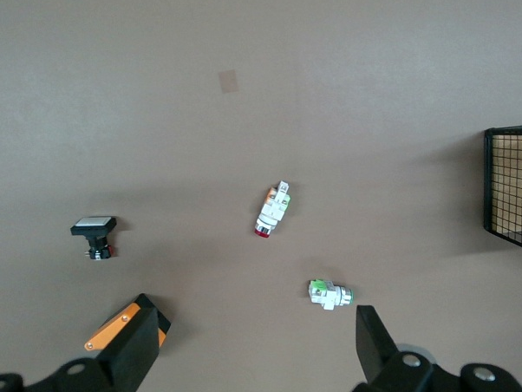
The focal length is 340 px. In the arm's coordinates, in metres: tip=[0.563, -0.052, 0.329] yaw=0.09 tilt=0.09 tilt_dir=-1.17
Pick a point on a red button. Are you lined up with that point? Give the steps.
Red button: at (273, 210)
Going straight down, the gripper lands at: (266, 190)
Offset right in the image ~ 0.009 m
Offset up in the image ~ -0.022 m
Image right, in the arm's axes = (cos(yaw), sin(yaw)) = (cos(0.09), sin(0.09)) = (0.996, 0.090)
Image up, in the arm's axes = (-sin(yaw), cos(yaw)) = (-0.090, 0.996)
Move = offset right * image right + offset up * image up = 0.009 * (0.996, 0.090) + (-0.022) * (-0.090, 0.996) = (0.011, -0.021) m
Target = tip + move = (0.563, -0.052) + (0.011, -0.021) = (0.574, -0.073) m
Distance to move = sqrt(0.011**2 + (-0.021)**2) = 0.024 m
Lined up (within 0.02 m)? 0.024 >= 0.02, so no
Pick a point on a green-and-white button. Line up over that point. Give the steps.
Green-and-white button: at (329, 294)
Going straight down, the gripper lands at: (266, 190)
Offset right in the image ~ 0.089 m
Offset up in the image ~ -0.150 m
Image right, in the arm's axes = (cos(yaw), sin(yaw)) = (cos(0.09), sin(0.09)) = (0.996, 0.090)
Image up, in the arm's axes = (-sin(yaw), cos(yaw)) = (-0.090, 0.996)
Move = offset right * image right + offset up * image up = 0.089 * (0.996, 0.090) + (-0.150) * (-0.090, 0.996) = (0.102, -0.141) m
Target = tip + move = (0.563, -0.052) + (0.102, -0.141) = (0.665, -0.193) m
Distance to move = sqrt(0.102**2 + (-0.141)**2) = 0.174 m
Lined up already (within 0.02 m)? 0.174 >= 0.02, so no
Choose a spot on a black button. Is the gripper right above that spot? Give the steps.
Black button: at (94, 235)
Going straight down, the gripper lands at: (266, 190)
Offset right in the image ~ -0.240 m
Offset up in the image ~ -0.052 m
Image right, in the arm's axes = (cos(yaw), sin(yaw)) = (cos(0.09), sin(0.09)) = (0.996, 0.090)
Image up, in the arm's axes = (-sin(yaw), cos(yaw)) = (-0.090, 0.996)
Move = offset right * image right + offset up * image up = -0.240 * (0.996, 0.090) + (-0.052) * (-0.090, 0.996) = (-0.234, -0.073) m
Target = tip + move = (0.563, -0.052) + (-0.234, -0.073) = (0.329, -0.125) m
Distance to move = sqrt((-0.234)**2 + (-0.073)**2) = 0.245 m
Lined up (within 0.02 m)? 0.245 >= 0.02, so no
